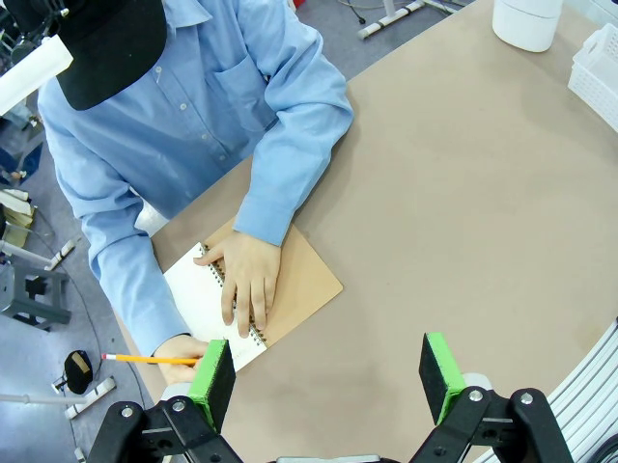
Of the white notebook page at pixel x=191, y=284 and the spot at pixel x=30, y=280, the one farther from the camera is the spot at pixel x=30, y=280.
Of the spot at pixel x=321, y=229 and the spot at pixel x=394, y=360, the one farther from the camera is the spot at pixel x=321, y=229.
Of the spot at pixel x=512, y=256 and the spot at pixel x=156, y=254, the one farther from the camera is the spot at pixel x=156, y=254.
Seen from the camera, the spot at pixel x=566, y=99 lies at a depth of 46.4 centimetres.
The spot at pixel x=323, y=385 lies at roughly 45.0 centimetres from the camera.
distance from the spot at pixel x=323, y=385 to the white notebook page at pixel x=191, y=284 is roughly 26.6 centimetres
